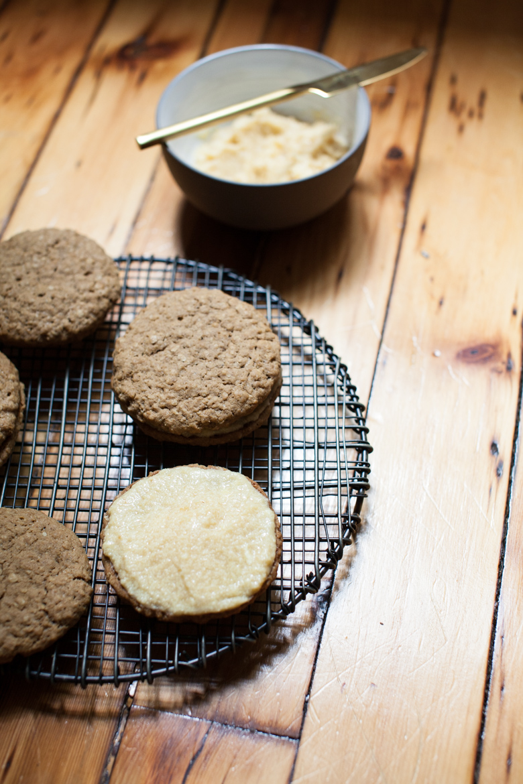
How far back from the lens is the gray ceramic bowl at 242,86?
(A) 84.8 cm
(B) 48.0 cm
B

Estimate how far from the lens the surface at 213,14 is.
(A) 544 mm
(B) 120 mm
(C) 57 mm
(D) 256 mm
A

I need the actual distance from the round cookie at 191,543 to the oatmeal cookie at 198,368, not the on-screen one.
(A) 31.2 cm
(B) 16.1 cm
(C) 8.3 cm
C

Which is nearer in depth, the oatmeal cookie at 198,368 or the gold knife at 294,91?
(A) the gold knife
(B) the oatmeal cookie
B

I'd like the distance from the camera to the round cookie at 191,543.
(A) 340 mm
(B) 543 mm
A

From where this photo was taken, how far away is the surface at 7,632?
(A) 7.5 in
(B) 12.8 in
B

